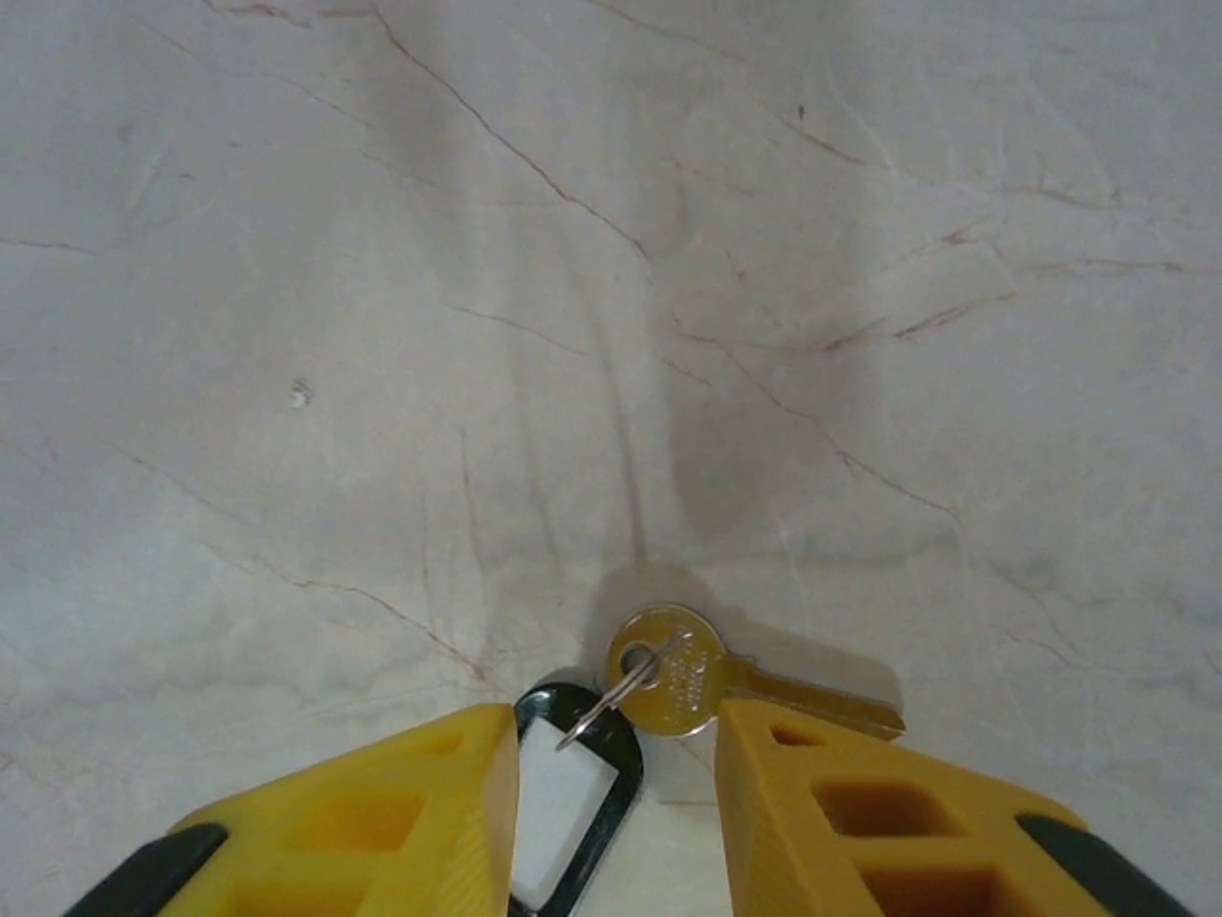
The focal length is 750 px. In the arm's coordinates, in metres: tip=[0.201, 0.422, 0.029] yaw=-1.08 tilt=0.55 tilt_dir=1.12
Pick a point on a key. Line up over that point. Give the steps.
Key: at (673, 681)
Where the gripper would land: (644, 710)
Gap right in the picture ≈ 0.005 m
Gap up in the picture ≈ 0.004 m
Picture right, in the arm's axes = (cos(yaw), sin(yaw)) = (cos(-1.08), sin(-1.08)) = (0.471, -0.882)
Picture up, in the arm's axes = (-sin(yaw), cos(yaw)) = (0.882, 0.471)
Move = gap right * picture right + gap up * picture up = 0.005 * (0.471, -0.882) + 0.004 * (0.882, 0.471) = (0.006, -0.003) m
New position = tip + move = (0.201, 0.422) + (0.006, -0.003) = (0.207, 0.419) m
Length of the move = sqrt(0.006^2 + (-0.003)^2) = 0.007 m
Already lined up (within 0.02 m)? 0.007 < 0.02, so yes
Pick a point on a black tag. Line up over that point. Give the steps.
Black tag: at (558, 799)
Where the gripper would land: (644, 710)
Gap right in the picture ≈ -0.014 m
Gap up in the picture ≈ -0.016 m
Picture right, in the arm's axes = (cos(yaw), sin(yaw)) = (cos(-1.08), sin(-1.08)) = (0.471, -0.882)
Picture up, in the arm's axes = (-sin(yaw), cos(yaw)) = (0.882, 0.471)
Move = gap right * picture right + gap up * picture up = -0.014 * (0.471, -0.882) + (-0.016) * (0.882, 0.471) = (-0.021, 0.005) m
New position = tip + move = (0.201, 0.422) + (-0.021, 0.005) = (0.180, 0.427) m
Length of the move = sqrt((-0.021)^2 + 0.005^2) = 0.022 m
Already lined up (within 0.02 m)? 0.022 >= 0.02, so no
